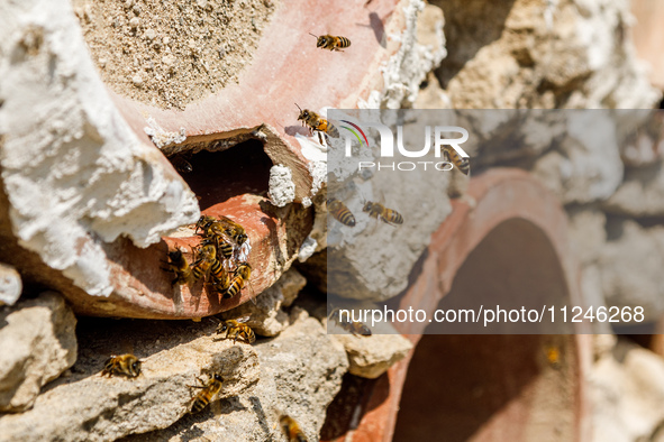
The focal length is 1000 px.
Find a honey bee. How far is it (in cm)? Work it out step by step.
Pixel: (332, 42)
Edge pixels: (309, 34), (349, 44)
Apparent size = sqrt((349 - 309)^2 + (44 - 34)^2) = 41 px
Real size: about 1.4 cm
Depth = focal length * real size / apparent size = 1000 * 1.4 / 41 = 34.1 cm
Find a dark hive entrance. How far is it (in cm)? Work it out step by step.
Pixel: (228, 173)
Edge pixels: (188, 183), (271, 162)
Apparent size = sqrt((271 - 188)^2 + (183 - 162)^2) = 86 px
Real size: about 3.0 cm
Depth = focal length * real size / apparent size = 1000 * 3.0 / 86 = 34.9 cm
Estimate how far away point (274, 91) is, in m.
0.331
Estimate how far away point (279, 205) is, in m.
0.320
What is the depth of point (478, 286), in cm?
51.8
